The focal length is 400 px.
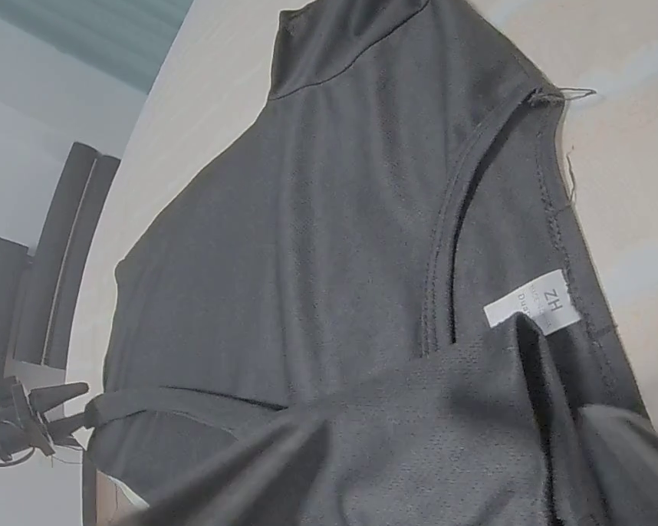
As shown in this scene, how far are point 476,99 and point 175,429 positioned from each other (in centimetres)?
33.6

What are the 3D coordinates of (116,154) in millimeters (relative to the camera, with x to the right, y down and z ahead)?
(-1362, -631, 2411)

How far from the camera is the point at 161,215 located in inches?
19.45

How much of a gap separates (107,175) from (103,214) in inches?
59.68

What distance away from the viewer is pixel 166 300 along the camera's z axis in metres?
0.401

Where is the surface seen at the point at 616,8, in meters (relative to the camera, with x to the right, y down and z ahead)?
(0.120, -0.112, 0.121)

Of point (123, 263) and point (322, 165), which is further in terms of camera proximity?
point (123, 263)

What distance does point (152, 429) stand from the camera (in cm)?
37.0

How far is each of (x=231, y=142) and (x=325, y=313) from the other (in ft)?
0.814

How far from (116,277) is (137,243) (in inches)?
3.63

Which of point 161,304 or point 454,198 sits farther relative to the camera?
point 161,304

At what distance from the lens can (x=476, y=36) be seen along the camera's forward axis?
0.549ft

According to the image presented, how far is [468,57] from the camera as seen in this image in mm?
165

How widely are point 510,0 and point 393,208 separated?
13.0 cm

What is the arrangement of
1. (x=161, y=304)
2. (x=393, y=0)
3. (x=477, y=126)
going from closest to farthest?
1. (x=477, y=126)
2. (x=393, y=0)
3. (x=161, y=304)

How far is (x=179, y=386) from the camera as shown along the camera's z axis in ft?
1.097

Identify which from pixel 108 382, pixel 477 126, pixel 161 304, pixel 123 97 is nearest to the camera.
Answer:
pixel 477 126

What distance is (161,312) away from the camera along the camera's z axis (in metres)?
0.406

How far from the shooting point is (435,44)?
0.625 feet

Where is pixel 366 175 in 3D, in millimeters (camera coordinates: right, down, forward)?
(19, -47, 212)

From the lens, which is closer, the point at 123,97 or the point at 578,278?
the point at 578,278

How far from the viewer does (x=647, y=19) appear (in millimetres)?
109

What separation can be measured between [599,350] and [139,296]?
19.26 inches
